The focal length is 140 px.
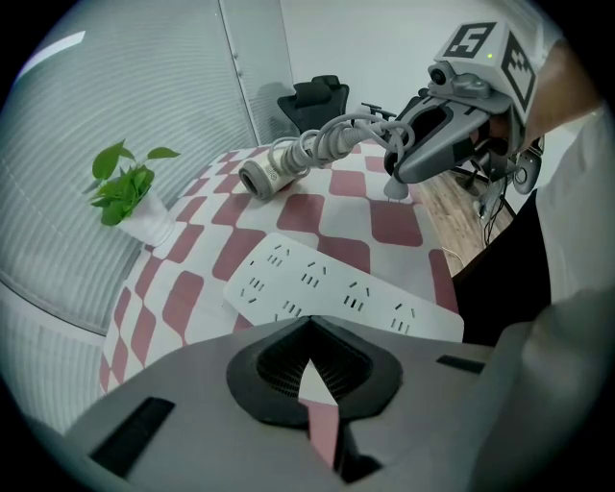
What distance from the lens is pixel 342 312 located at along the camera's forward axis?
10.7cm

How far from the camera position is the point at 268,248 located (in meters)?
0.15

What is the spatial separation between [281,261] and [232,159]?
474 millimetres

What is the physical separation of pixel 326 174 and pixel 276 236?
19.4 cm

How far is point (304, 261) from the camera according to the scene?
0.451ft

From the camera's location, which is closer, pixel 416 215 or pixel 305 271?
pixel 305 271

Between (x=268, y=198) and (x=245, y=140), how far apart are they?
2.356 ft

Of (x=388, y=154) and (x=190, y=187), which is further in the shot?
(x=190, y=187)

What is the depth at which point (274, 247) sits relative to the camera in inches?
5.95

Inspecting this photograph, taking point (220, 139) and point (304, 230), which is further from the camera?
point (220, 139)

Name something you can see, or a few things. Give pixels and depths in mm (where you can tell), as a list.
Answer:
- white power strip (336,288): 119 mm
- white hair dryer (274,173): 212 mm
- potted green plant (125,187)

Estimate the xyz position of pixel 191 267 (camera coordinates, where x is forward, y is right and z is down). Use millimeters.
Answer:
(186, -179, 35)

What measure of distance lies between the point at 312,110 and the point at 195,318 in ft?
4.15

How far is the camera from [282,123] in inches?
40.37

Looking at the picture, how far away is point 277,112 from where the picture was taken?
0.91 m

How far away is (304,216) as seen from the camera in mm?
215

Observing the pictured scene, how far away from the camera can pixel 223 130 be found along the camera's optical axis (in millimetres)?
507

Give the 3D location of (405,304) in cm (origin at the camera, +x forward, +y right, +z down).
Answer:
(10.3, 8.3, 5.0)
